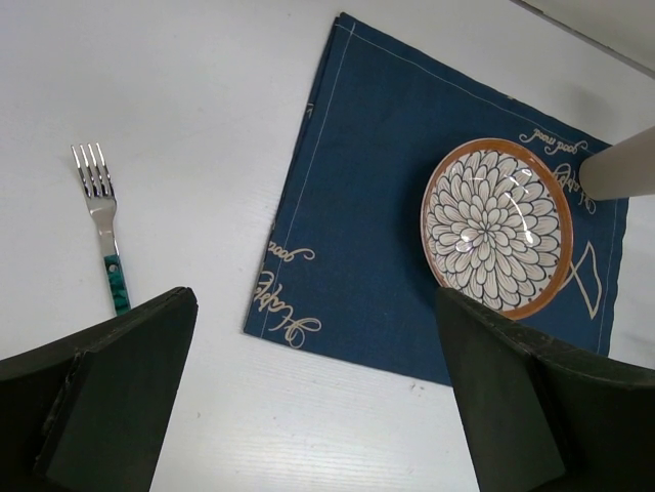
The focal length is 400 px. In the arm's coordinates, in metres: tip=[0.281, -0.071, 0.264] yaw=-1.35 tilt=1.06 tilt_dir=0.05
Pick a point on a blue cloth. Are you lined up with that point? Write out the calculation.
Blue cloth: at (344, 291)
Where the gripper would land if lowered straight down: (247, 305)
Gap right in the picture ~ 0.098 m
Gap up in the picture ~ 0.014 m
Picture right, in the arm's axes = (cos(yaw), sin(yaw)) = (cos(-1.35), sin(-1.35)) = (0.219, -0.976)
Picture up, in the arm's axes = (-sin(yaw), cos(yaw)) = (0.976, 0.219)
Move = gap right * picture right + gap up * picture up = 0.098 * (0.219, -0.976) + 0.014 * (0.976, 0.219) = (0.035, -0.093) m
New position = tip + move = (0.281, -0.071) + (0.035, -0.093) = (0.316, -0.164) m
Length of the move = sqrt(0.035**2 + (-0.093)**2) = 0.099 m
Lined up (within 0.02 m)? 0.099 >= 0.02, so no
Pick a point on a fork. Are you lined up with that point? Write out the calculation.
Fork: at (94, 176)
Where the gripper would land if lowered straight down: (247, 305)
Gap right in the picture ~ -0.139 m
Gap up in the picture ~ 0.114 m
Picture right, in the arm's axes = (cos(yaw), sin(yaw)) = (cos(-1.35), sin(-1.35)) = (0.219, -0.976)
Picture up, in the arm's axes = (-sin(yaw), cos(yaw)) = (0.976, 0.219)
Move = gap right * picture right + gap up * picture up = -0.139 * (0.219, -0.976) + 0.114 * (0.976, 0.219) = (0.081, 0.161) m
New position = tip + move = (0.281, -0.071) + (0.081, 0.161) = (0.362, 0.090) m
Length of the move = sqrt(0.081**2 + 0.161**2) = 0.180 m
Lined up (within 0.02 m)? 0.180 >= 0.02, so no
